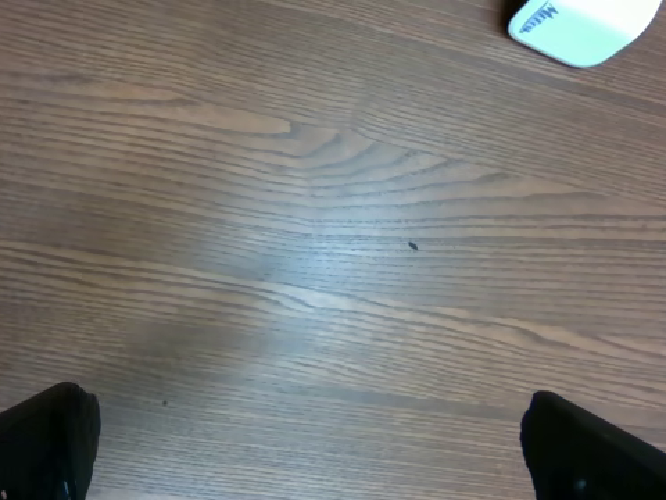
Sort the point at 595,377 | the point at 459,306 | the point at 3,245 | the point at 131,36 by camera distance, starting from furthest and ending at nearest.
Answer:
the point at 595,377 > the point at 459,306 > the point at 131,36 > the point at 3,245

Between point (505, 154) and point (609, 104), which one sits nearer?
point (505, 154)

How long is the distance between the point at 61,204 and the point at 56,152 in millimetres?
37

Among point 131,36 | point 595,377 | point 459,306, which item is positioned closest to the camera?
point 131,36

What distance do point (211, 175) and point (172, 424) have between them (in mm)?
182

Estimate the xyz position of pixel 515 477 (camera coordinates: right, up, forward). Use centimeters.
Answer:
(14.9, -18.7, 37.7)

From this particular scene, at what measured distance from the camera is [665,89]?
42.2 centimetres

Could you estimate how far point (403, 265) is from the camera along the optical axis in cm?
35.9

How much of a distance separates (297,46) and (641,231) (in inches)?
13.26

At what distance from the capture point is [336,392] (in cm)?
34.4

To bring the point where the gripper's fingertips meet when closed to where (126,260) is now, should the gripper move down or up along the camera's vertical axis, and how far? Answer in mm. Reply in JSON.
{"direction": "up", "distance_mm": 27}

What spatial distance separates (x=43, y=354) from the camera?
29.8cm

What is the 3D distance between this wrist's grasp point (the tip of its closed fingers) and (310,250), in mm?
250

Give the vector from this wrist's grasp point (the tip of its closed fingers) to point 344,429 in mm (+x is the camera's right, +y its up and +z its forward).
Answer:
(15, -103, 250)

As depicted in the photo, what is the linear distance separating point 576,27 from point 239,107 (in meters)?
0.264

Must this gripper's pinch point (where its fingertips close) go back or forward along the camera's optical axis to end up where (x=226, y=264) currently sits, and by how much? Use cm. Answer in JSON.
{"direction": "forward", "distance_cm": 23.3}

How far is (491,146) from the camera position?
38.0 centimetres

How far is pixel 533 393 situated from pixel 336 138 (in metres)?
0.265

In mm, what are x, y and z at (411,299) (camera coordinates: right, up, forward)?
(61, -39, 360)

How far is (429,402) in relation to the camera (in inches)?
14.22

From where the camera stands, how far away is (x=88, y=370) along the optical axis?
11.97 inches

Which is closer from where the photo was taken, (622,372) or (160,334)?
(160,334)

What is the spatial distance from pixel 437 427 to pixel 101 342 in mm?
263

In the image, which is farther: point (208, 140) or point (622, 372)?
point (622, 372)

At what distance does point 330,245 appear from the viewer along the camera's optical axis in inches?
13.63

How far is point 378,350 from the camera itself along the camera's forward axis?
1.156ft

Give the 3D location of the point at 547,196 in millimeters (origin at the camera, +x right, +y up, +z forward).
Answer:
(180, 45, 391)
